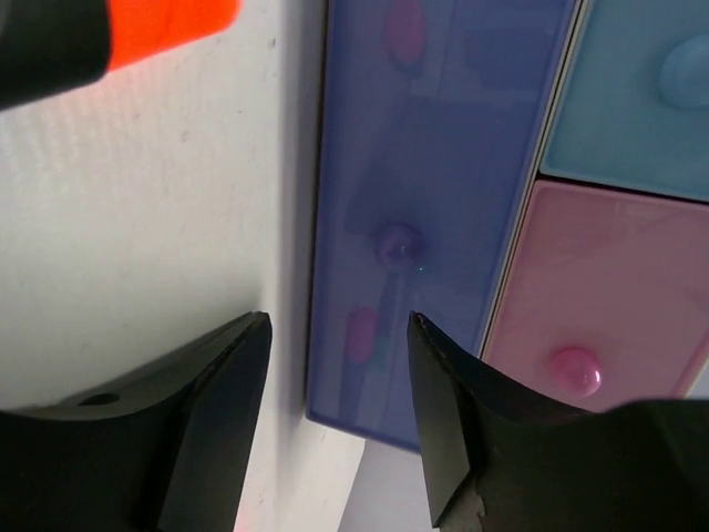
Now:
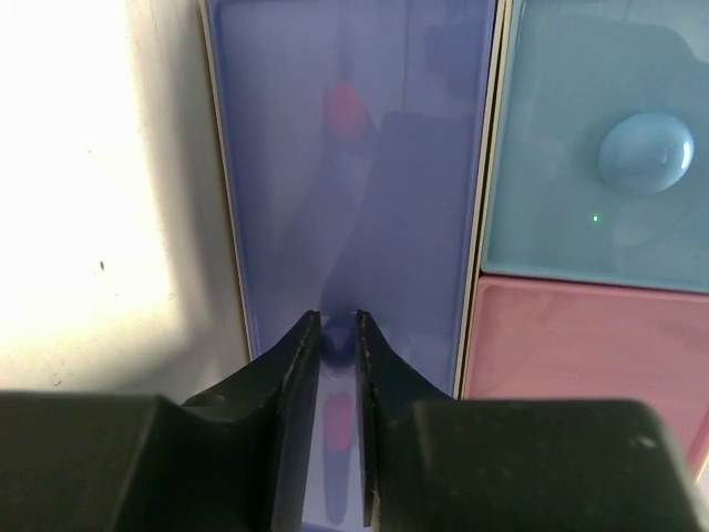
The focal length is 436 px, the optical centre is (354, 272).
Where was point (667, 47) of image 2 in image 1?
out of view
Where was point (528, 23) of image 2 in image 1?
out of view
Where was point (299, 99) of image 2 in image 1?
out of view
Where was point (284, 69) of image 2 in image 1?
out of view
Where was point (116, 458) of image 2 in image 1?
on the gripper
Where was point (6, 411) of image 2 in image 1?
on the gripper
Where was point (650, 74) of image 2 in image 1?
out of view
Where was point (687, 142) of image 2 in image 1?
out of view
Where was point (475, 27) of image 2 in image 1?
out of view
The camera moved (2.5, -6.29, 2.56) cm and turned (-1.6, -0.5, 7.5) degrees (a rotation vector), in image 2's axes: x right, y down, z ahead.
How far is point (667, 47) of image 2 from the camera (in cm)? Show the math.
Match in image 1: out of view, so can't triangulate
Depth by eye ≈ 10.2 cm
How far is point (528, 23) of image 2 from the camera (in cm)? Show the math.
Match in image 1: out of view, so can't triangulate
Depth by eye ≈ 10.3 cm
